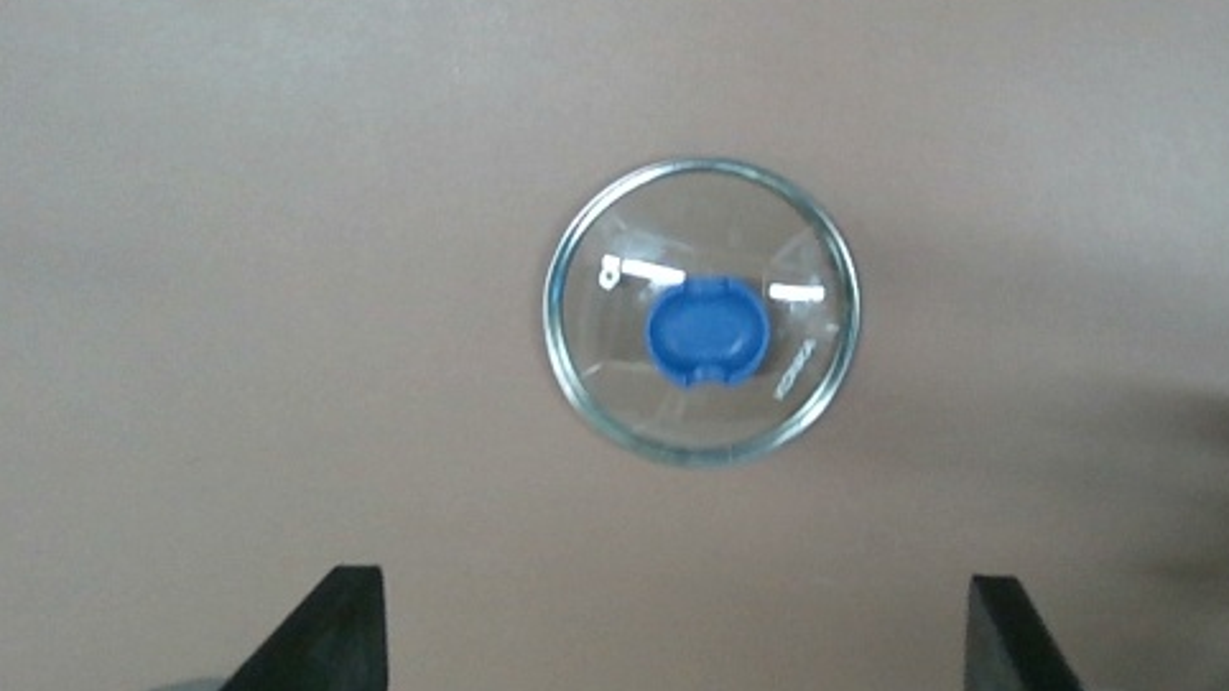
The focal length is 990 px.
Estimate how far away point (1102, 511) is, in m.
0.579
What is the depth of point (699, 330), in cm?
49.5
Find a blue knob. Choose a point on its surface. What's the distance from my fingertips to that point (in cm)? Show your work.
Where the fingertips would meet: pixel (677, 632), depth ≈ 16.4 cm
Blue knob: pixel (707, 325), depth ≈ 49.4 cm
Forward = object depth - fingertip depth = 49.4 - 16.4 = 33.0 cm
Right of the fingertips ≈ -0.6 cm
Down from the fingertips ≈ -2.9 cm
Distance = √(forward² + right² + down²) = √(33.0² + (-0.6)² + (-2.9)²) = 33.1 cm
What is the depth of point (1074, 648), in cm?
58.7
